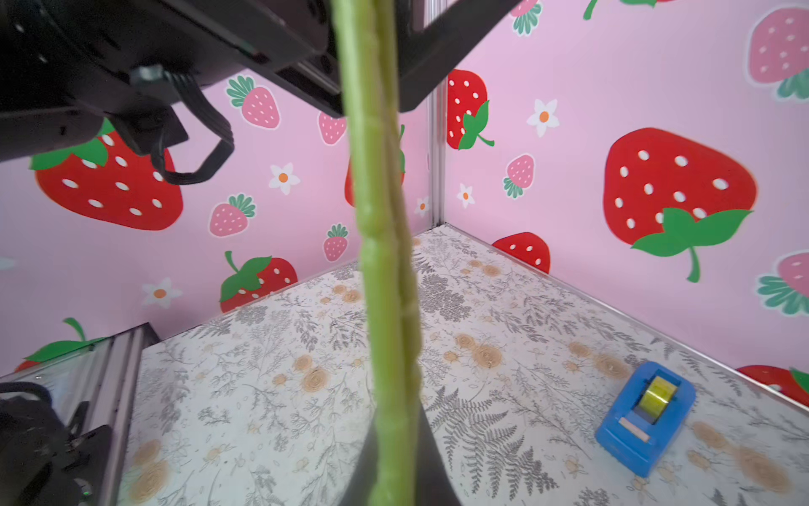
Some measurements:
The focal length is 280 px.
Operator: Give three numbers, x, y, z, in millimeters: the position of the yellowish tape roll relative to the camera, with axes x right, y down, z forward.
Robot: (288, 151, 315)
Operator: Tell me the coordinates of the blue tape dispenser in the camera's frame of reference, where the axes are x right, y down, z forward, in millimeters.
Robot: (264, 178, 308)
